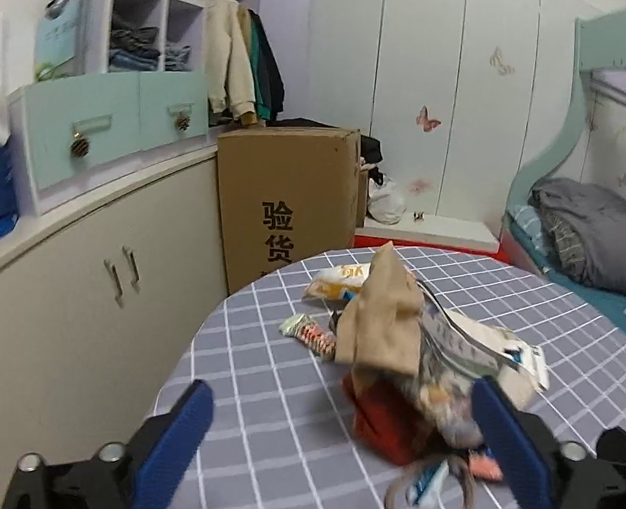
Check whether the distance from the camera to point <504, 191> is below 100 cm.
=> No.
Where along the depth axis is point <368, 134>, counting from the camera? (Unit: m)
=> ~1.580 m.
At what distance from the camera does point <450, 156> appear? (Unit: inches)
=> ~60.1 in.
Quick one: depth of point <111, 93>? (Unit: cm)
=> ~66.8 cm.
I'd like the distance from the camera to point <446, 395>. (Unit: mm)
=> ~181 mm.
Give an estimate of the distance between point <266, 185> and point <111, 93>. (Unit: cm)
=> ~57.3 cm.
